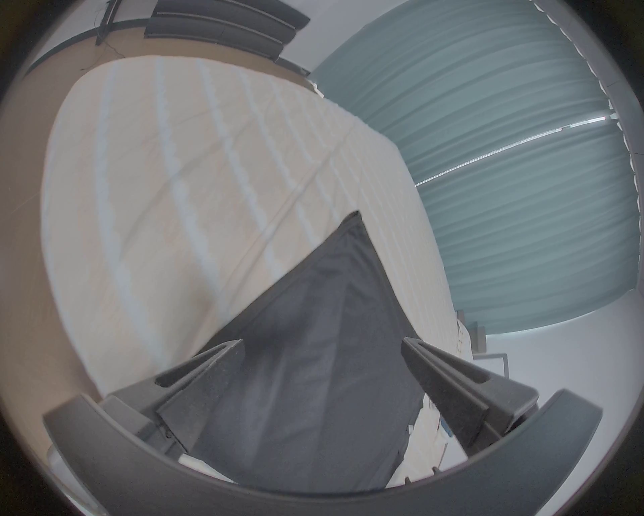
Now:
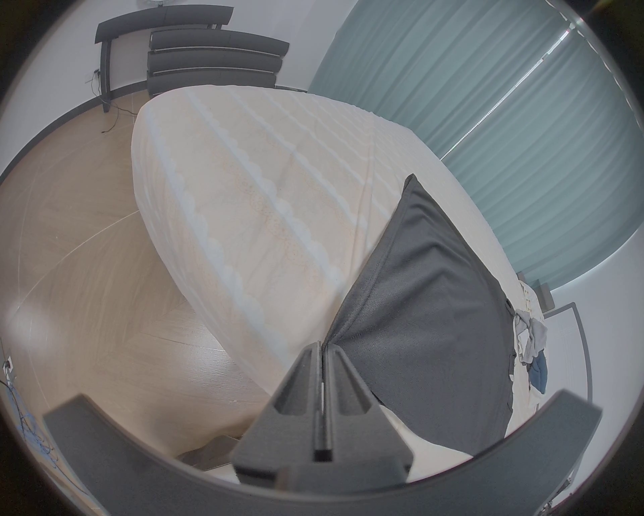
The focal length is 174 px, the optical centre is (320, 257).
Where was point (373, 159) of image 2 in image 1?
[309, 182]
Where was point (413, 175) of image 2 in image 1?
[358, 213]
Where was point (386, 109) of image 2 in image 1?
[382, 116]
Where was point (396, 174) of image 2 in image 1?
[336, 206]
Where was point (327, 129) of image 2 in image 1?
[262, 131]
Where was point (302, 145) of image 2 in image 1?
[196, 159]
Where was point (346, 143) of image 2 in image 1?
[280, 155]
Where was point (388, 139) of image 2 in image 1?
[356, 154]
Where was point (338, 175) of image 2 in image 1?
[226, 213]
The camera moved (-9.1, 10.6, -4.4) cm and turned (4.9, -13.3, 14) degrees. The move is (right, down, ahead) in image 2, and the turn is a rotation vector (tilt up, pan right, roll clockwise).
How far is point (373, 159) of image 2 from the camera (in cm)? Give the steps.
Same point in image 1: (309, 182)
Lens distortion: too large to triangulate
Depth by eye ≈ 32.6 cm
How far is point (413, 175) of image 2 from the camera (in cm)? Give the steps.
Same point in image 1: (358, 213)
Lens distortion: too large to triangulate
Depth by eye ≈ 35.9 cm
